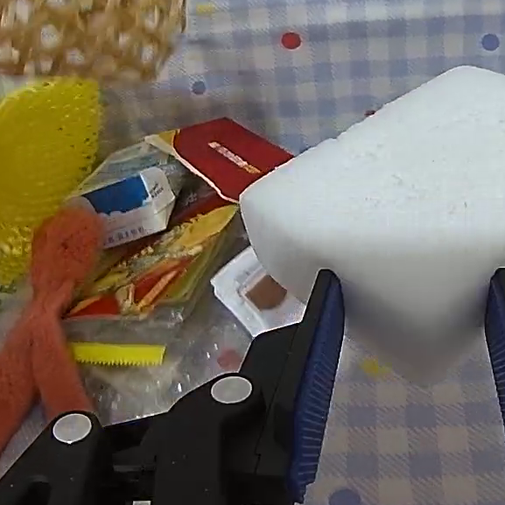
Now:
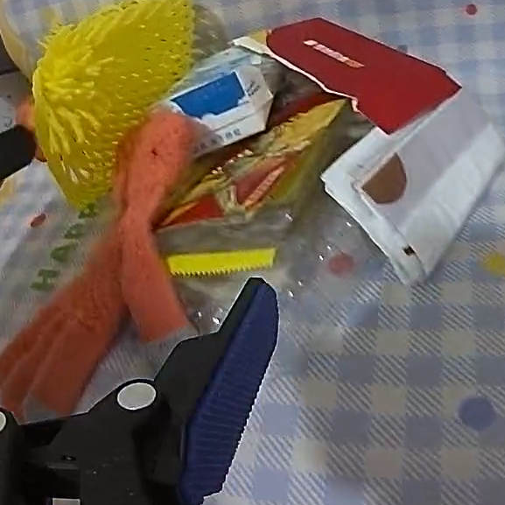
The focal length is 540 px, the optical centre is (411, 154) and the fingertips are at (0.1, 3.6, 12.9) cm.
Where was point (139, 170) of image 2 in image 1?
[50, 261]
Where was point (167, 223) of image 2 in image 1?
[73, 314]
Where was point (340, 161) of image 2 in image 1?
[228, 267]
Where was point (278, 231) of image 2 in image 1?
[171, 329]
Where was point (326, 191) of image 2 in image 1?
[214, 294]
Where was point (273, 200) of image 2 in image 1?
[167, 300]
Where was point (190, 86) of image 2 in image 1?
[100, 182]
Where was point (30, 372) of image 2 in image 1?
out of view
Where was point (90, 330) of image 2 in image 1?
[5, 404]
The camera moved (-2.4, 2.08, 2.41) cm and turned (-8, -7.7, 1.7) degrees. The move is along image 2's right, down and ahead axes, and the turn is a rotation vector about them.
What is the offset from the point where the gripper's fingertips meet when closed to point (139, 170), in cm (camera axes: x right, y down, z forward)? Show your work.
In image 1: (50, 261)
Lens distortion: too large to triangulate
Depth by eye ≈ 26.4 cm
Right of the camera ≈ -14.6 cm
Down from the camera ≈ 0.9 cm
Offset = (right, down, depth) − fingertips = (-14.6, 0.9, 26.4) − (0.1, 3.6, 12.9) = (-14.7, -2.7, 13.5) cm
Would the fingertips close on that exact spot? no
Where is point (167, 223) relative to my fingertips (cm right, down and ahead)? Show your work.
In image 1: (73, 314)
Lens distortion: too large to triangulate
Depth by eye ≈ 24.3 cm
Right of the camera ≈ -11.9 cm
Down from the camera ≈ 3.4 cm
Offset = (right, down, depth) − fingertips = (-11.9, 3.4, 24.3) − (0.1, 3.6, 12.9) = (-12.0, -0.2, 11.4) cm
Would the fingertips close on that exact spot? no
